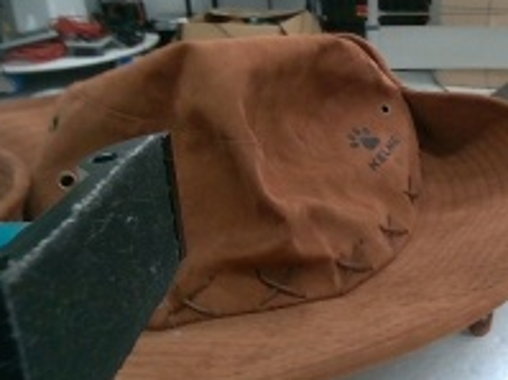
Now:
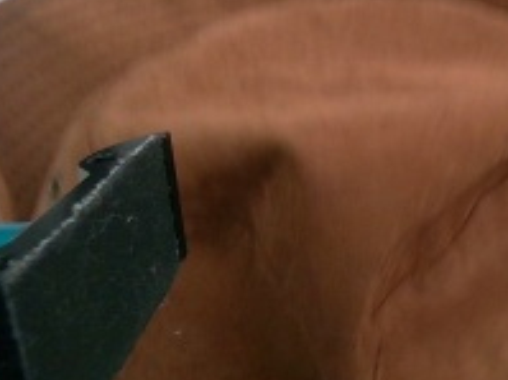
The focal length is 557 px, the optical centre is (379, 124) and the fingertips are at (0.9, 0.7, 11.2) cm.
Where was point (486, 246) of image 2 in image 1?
[321, 143]
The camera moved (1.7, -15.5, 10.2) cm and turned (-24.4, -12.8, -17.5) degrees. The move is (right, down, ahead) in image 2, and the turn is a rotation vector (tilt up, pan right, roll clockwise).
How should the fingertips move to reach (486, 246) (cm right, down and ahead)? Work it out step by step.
In image 1: (321, 143)
Lens distortion: small
Corrected for the turn = (321, 143) rotated by (24.4, 12.8, 17.5) degrees = (482, -104)
Parallax in y = -104 - 246 = -350 px
Pixels from centre = -104 - 124 = -228 px
Depth = (focal length × move down - pixels from centre × move ahead) / parallax = (557 × (-15.5) - (-228) × 10.2) / (-350) = (-8633.5 - (-2325.6)) / (-350) = -6307.9 / (-350) = 18.0 cm
Right of the camera = (x - centre x) × depth / focal length = (486 - 379) × 18.0 / 557 = 3.5 cm
Down from the camera = (y - centre y) × depth / focal length = (246 - 124) × 18.0 / 557 = 3.9 cm
From the fingertips = (right, down, depth) - fingertips = (3.5, 3.9, 18.0) - (0.9, 0.7, 11.2) = (2.6, 3.2, 6.8) cm
Between the fingers? no
